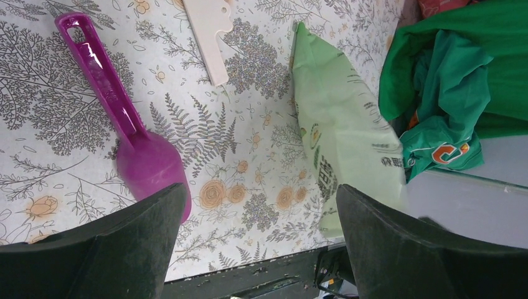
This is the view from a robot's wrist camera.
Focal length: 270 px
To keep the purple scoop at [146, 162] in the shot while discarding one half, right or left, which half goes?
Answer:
Right
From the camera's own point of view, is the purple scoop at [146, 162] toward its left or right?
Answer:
Left
